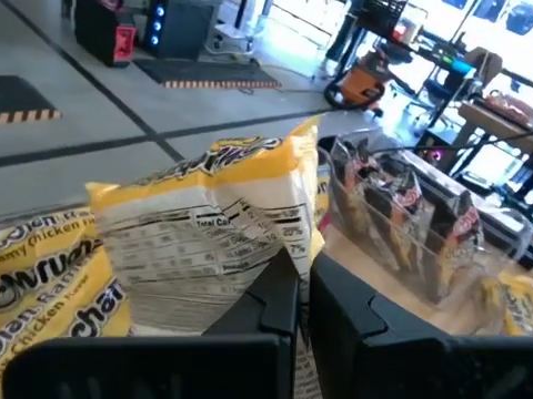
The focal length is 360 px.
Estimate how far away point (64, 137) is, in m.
1.746
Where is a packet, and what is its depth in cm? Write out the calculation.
Location: (454, 238)
Edges: (427, 239), (476, 251)
Span in pixels = sqrt((476 - 427)^2 + (251 - 239)^2) = 50 px
True span ≈ 6.4 cm
Distance from the camera = focal length * true span / span in pixels = 360 * 6.4 / 50 = 46.1 cm
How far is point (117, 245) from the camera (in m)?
0.120
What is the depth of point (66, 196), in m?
1.444
